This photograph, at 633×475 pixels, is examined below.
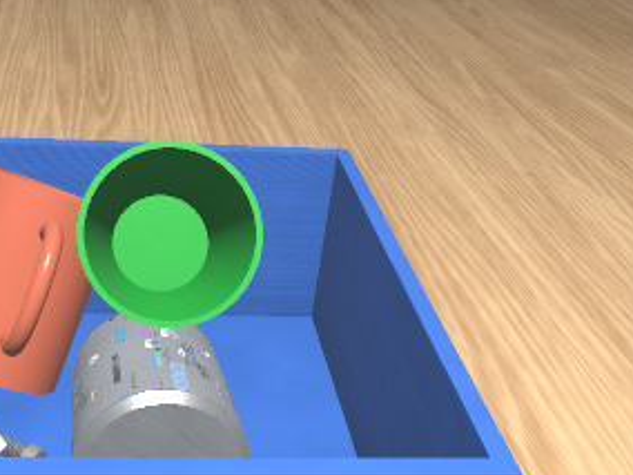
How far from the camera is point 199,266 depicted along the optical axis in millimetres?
499

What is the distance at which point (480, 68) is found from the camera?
122.6cm

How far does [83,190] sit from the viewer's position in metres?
0.563

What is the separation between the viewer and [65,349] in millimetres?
498

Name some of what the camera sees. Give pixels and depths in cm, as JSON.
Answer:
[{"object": "cup", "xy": [170, 235], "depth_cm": 49.7}, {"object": "mug", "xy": [3, 282], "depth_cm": 46.5}]

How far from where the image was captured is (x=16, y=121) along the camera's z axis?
0.895 meters

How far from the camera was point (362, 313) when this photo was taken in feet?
1.682

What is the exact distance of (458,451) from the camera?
1.209ft

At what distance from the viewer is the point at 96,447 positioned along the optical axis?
0.352 metres
